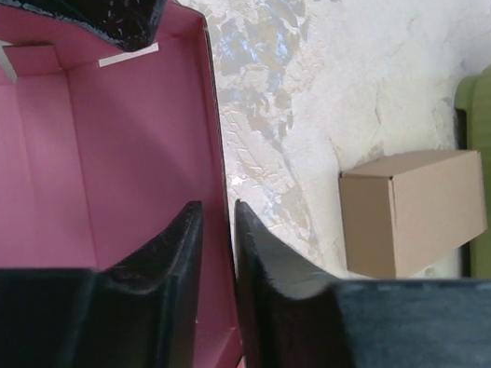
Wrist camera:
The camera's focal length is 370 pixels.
For the next grasp on the box at pixel (412, 206), shift left or shift right? Answer in a sentence. Aligning the TCP with the box at pixel (412, 206) requires a shift to the right.
How much approach distance remains between the fingertips and the box at pixel (412, 206) in centimetres? Answer in a sentence. The approach depth from the fingertips to the box at pixel (412, 206) is about 9.4 cm.
